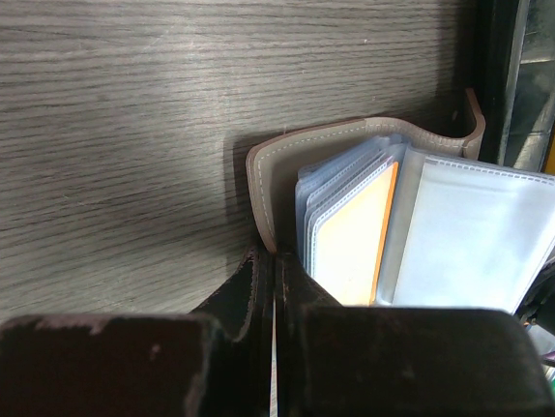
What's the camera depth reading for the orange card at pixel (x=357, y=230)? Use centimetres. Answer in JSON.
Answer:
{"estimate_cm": 14.1}
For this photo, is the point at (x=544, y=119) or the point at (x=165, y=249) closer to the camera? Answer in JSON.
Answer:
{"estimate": "point at (x=165, y=249)"}
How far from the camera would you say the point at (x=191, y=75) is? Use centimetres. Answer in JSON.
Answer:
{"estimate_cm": 10.6}
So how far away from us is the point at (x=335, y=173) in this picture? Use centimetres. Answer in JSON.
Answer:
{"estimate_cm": 13.0}
